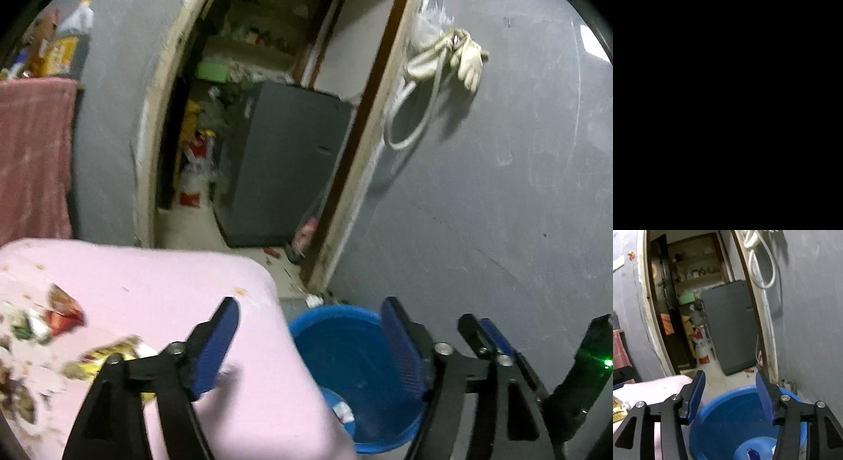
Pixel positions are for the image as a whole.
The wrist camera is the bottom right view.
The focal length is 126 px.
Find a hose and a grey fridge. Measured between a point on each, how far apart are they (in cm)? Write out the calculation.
Hose: pixel (773, 260), depth ≈ 57.5 cm
Grey fridge: pixel (730, 327), depth ≈ 112.5 cm
Offset across the image ≈ 41.3 cm
Depth offset = 112.5 − 57.5 = 55.0 cm
Total distance = √(offset across the image² + depth offset²) = √(41.3² + 55.0²) = 68.8 cm
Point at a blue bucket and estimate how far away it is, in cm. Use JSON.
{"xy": [730, 419], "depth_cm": 34.4}
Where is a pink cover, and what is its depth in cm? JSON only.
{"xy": [664, 384], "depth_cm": 29.9}
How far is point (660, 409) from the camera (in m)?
0.07
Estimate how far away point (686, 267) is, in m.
1.75
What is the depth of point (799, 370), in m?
0.71
